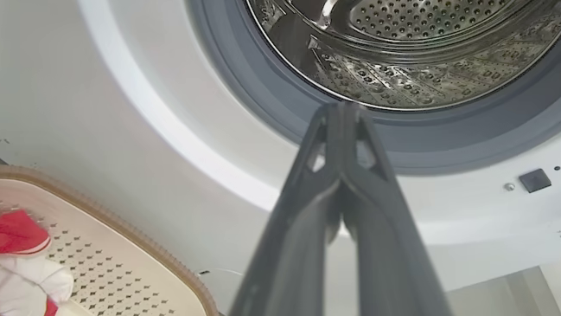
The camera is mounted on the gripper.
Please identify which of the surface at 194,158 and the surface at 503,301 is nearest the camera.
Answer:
The surface at 194,158.
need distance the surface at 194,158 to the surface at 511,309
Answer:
~129.9 centimeters.
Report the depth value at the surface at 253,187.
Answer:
~45.7 centimeters.
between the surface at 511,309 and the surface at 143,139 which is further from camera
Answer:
The surface at 511,309.
